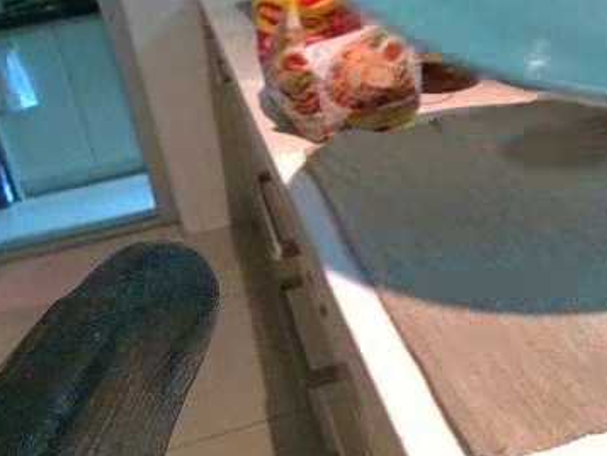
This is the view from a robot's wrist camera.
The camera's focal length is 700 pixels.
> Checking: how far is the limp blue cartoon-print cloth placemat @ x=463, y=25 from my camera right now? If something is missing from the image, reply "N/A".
N/A
